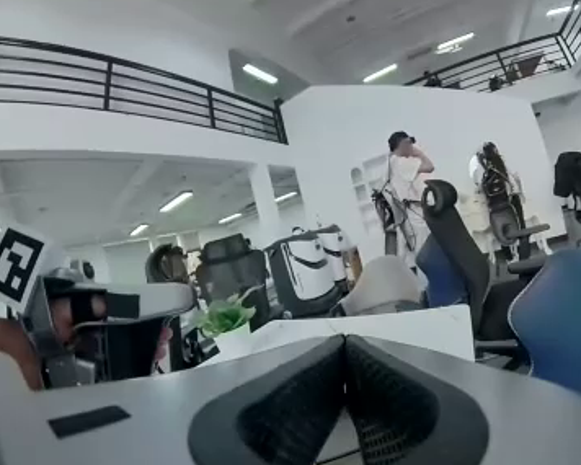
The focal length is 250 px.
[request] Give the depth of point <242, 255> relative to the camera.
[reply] About 177 cm.
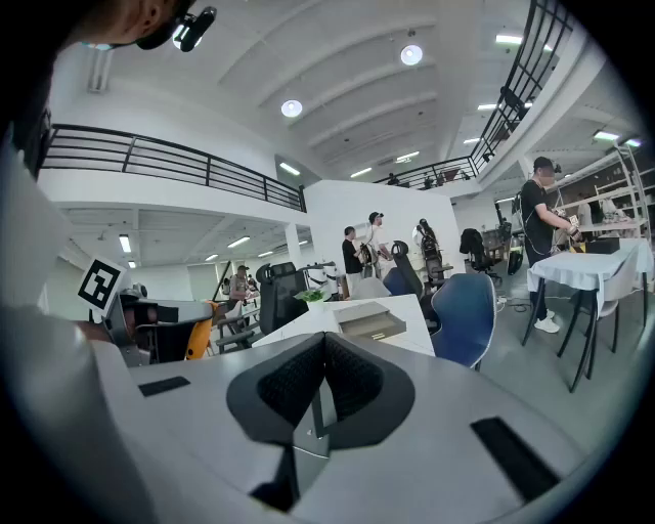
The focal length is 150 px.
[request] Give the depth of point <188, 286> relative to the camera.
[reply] About 526 cm.
